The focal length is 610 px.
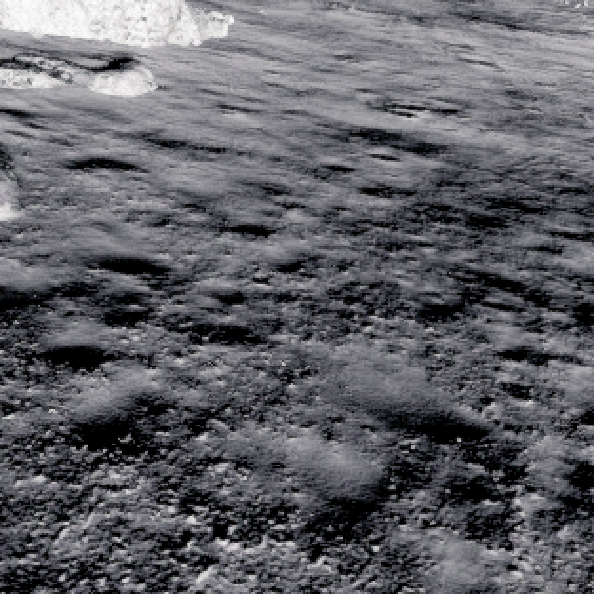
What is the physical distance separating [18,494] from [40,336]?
1.96m

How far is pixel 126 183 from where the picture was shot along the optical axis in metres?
9.77

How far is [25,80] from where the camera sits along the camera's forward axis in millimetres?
12194

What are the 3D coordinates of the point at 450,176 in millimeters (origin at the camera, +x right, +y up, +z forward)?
(3429, 2869, 14504)

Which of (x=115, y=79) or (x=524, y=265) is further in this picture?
(x=115, y=79)

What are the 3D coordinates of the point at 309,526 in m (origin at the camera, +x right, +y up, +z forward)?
(0.05, -1.84, 5.50)

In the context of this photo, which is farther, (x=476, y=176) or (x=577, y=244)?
(x=476, y=176)

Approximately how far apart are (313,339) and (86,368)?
9.15 ft

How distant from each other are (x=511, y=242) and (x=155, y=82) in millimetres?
8922

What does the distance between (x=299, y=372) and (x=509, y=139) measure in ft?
45.7

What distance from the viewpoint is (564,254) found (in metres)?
12.3

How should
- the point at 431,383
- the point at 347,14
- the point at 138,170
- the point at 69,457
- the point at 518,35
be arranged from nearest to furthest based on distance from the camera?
1. the point at 69,457
2. the point at 431,383
3. the point at 138,170
4. the point at 347,14
5. the point at 518,35

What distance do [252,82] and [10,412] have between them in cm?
1389

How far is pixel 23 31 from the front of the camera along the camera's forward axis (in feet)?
50.1

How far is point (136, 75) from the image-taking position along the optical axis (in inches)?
546

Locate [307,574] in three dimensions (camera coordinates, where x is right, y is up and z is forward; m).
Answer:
(0.02, -2.06, 5.14)

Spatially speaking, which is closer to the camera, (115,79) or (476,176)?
(115,79)

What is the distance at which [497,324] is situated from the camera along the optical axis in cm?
931

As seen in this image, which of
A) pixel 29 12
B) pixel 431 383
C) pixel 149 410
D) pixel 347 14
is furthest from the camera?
pixel 347 14

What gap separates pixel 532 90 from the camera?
80.1ft

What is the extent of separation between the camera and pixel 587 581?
19.7 feet

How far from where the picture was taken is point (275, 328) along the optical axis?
25.2 ft

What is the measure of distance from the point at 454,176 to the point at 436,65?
12.5m
